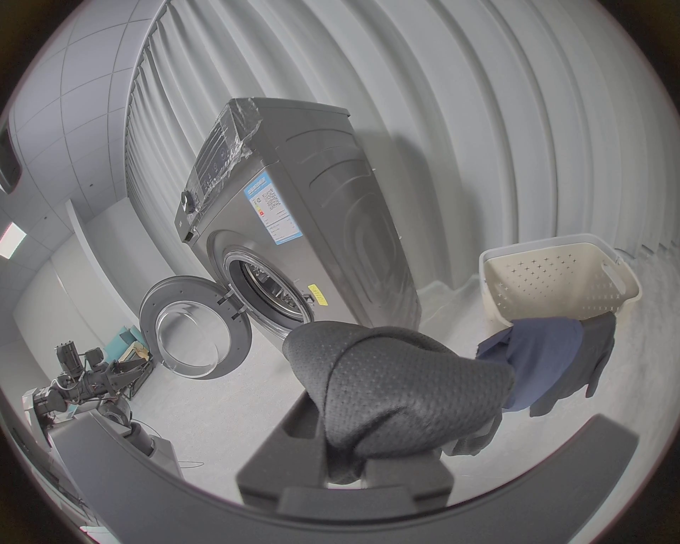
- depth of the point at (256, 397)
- 31.1 inches
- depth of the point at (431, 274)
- 35.1 inches
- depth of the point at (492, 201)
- 21.2 inches
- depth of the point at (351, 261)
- 14.3 inches
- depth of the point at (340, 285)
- 13.0 inches
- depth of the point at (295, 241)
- 11.6 inches
